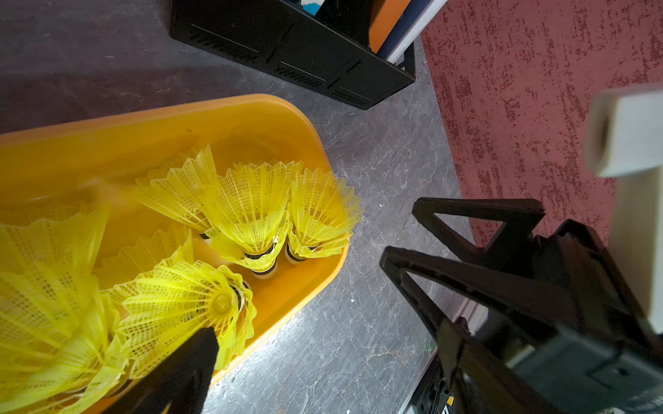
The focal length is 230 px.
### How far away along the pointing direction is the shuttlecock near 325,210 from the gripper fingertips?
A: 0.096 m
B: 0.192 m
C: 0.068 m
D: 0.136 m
D

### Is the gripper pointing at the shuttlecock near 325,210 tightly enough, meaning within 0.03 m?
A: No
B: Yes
B

